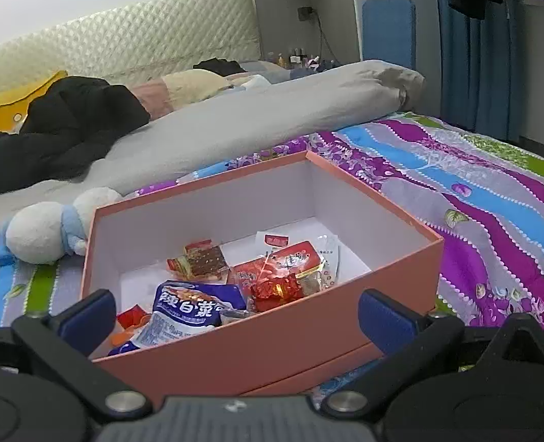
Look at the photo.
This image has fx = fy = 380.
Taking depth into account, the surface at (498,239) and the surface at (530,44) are 80.7 in apart.
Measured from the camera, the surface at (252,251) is 22.1 in away.
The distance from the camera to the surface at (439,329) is 3.2 in.
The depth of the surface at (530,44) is 66.6 in.
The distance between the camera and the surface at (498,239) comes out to 18.2 in.
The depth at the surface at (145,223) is 20.7 in.
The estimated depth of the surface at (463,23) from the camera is 77.7 in.
